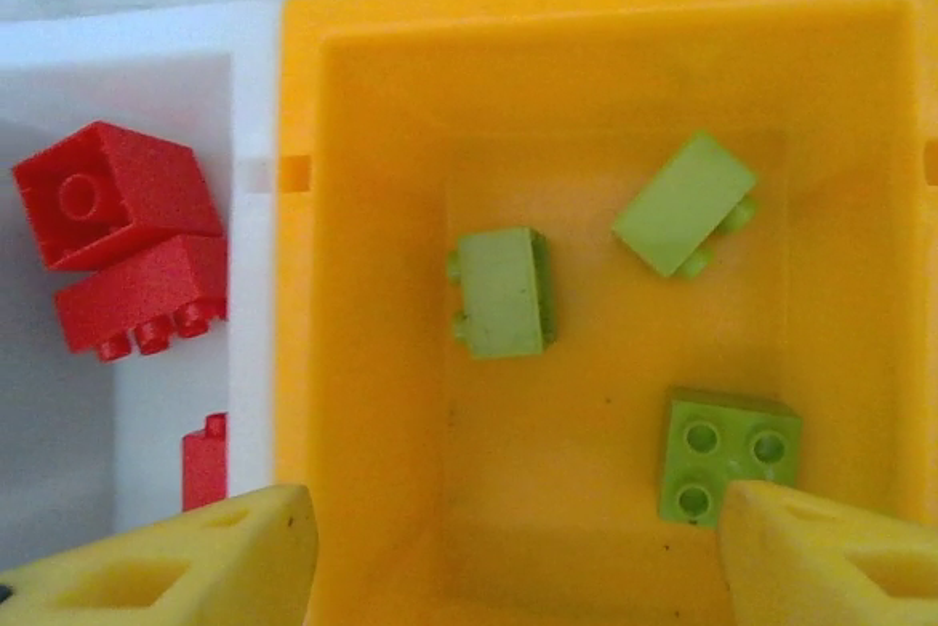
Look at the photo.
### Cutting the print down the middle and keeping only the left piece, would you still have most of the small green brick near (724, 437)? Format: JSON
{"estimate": "no"}

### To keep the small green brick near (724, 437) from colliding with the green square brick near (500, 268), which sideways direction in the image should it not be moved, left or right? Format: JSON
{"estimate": "left"}

